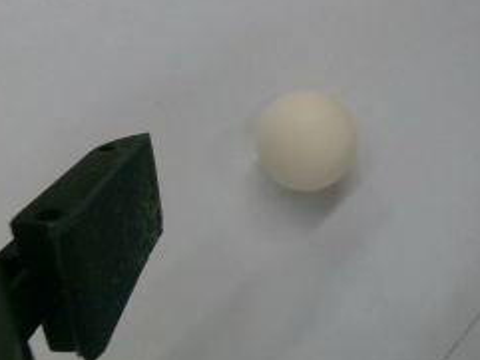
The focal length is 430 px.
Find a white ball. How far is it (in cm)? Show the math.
Location: (307, 128)
Opposite edges: (306, 90), (306, 189)
Size in the image = 189 − 90 = 99 px
Actual size ≈ 3.7 cm
Depth = focal length × actual size ÷ size in the image = 430 × 3.7 ÷ 99 = 16.1 cm
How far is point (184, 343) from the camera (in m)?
0.15
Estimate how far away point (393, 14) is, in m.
0.24
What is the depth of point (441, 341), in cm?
16.2
